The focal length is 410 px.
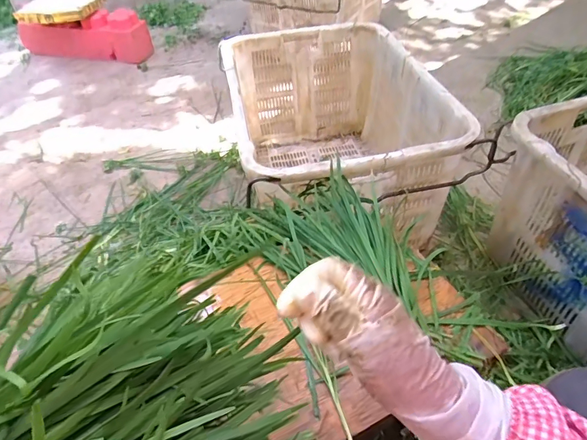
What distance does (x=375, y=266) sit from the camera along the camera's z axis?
0.574 m

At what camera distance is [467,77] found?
60.25 inches

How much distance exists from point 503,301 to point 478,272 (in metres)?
0.079

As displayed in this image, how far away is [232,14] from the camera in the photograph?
2.061m

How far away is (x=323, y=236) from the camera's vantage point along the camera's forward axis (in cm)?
65.4

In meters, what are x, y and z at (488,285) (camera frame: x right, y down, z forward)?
(0.428, 0.144, 0.907)

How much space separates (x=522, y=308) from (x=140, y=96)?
4.673 feet

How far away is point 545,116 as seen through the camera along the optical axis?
787mm

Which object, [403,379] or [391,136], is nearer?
[403,379]

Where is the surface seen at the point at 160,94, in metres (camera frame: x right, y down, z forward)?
(-0.504, -0.474, 1.563)

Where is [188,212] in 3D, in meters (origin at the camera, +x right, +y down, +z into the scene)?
(-0.283, -0.020, 1.115)

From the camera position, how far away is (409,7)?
197.6cm

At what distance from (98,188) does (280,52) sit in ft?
2.161

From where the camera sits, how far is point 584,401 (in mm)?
375

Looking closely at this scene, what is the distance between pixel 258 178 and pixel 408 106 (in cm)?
50.1

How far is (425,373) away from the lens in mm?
252

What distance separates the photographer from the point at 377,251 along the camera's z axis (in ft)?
1.954

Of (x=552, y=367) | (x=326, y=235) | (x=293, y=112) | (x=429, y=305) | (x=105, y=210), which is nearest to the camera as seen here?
(x=429, y=305)

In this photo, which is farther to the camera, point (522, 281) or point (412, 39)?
point (412, 39)

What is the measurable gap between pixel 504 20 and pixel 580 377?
1844mm

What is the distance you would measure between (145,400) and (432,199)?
72.2 centimetres

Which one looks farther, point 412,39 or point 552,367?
point 412,39

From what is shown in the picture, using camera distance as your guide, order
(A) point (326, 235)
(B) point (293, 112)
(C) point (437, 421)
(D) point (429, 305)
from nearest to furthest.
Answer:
1. (C) point (437, 421)
2. (D) point (429, 305)
3. (A) point (326, 235)
4. (B) point (293, 112)
